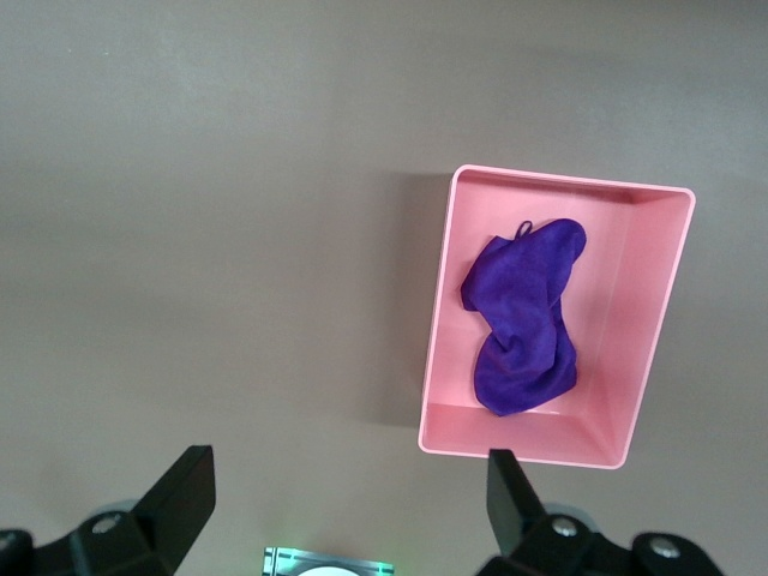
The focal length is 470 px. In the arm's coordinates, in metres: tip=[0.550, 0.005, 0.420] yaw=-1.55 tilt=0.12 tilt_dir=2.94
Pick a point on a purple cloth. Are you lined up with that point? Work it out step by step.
Purple cloth: pixel (522, 318)
Spot straight below the gripper: (383, 258)
Error right in the image ≈ 0.168 m
Error up in the image ≈ -0.070 m
Image right, in the arm's axes = (cos(yaw), sin(yaw)) = (cos(-1.55), sin(-1.55)) = (0.021, -1.000)
Image up, in the arm's axes = (-sin(yaw), cos(yaw)) = (1.000, 0.021)
Move = error right × image right + error up × image up = 0.168 × (0.021, -1.000) + (-0.070) × (1.000, 0.021) = (-0.066, -0.169) m
Target = tip + move = (0.550, 0.005) + (-0.066, -0.169) = (0.484, -0.164) m
Distance to move = √((-0.066)² + (-0.169)²) = 0.181 m
Lined up (within 0.02 m)? 0.181 ≥ 0.02, so no
